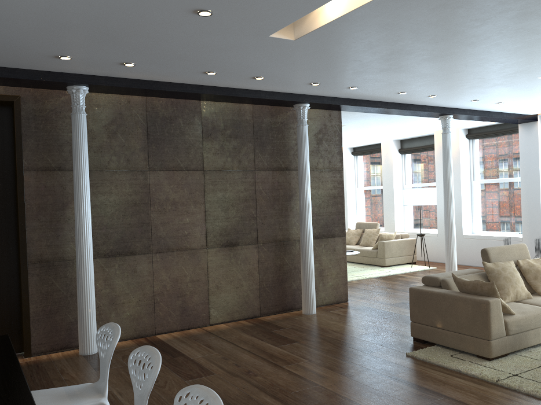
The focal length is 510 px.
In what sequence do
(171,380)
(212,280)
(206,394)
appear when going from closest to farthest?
1. (206,394)
2. (171,380)
3. (212,280)

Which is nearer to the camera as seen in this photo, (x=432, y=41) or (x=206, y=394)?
(x=206, y=394)

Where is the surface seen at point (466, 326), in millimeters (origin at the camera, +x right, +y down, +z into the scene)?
(1892, 1193, 4944)

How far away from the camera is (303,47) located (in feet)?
15.6

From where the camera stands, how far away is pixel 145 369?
2.59 meters

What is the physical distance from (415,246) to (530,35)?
7.56 meters

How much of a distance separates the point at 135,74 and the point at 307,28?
2133 millimetres

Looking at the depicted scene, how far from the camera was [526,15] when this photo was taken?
4.12m

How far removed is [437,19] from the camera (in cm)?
414

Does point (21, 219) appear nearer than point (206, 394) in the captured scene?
No

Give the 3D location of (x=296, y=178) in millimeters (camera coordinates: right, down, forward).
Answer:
(377, -343, 7334)

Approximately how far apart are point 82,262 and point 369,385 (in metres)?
3.23

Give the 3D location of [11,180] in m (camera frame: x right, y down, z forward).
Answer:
(-2.85, -0.25, 5.67)

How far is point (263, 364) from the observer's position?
4.99m

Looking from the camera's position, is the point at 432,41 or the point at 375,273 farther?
the point at 375,273

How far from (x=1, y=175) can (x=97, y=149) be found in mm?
1042

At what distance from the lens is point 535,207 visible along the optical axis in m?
9.76

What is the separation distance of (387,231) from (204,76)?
864cm

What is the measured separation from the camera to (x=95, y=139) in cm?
591

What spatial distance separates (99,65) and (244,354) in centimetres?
328

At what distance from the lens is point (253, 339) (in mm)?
5876

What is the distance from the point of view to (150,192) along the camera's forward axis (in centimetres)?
623

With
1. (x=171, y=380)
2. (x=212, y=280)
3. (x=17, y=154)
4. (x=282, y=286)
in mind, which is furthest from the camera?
(x=282, y=286)
